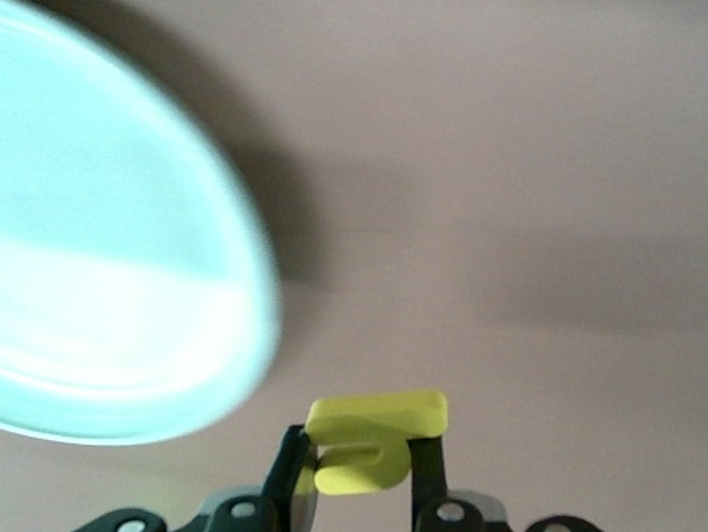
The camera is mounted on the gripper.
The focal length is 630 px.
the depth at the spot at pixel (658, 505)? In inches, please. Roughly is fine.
12 inches, roughly.
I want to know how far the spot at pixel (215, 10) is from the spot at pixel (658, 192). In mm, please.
It's about 153 millimeters.
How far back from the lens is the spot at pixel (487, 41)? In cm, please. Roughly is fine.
Roughly 18 centimeters.
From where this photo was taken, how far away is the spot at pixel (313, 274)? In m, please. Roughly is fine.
It's roughly 0.24 meters from the lens.
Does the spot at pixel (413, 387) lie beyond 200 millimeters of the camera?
Yes
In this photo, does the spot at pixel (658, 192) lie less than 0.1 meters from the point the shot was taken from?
No
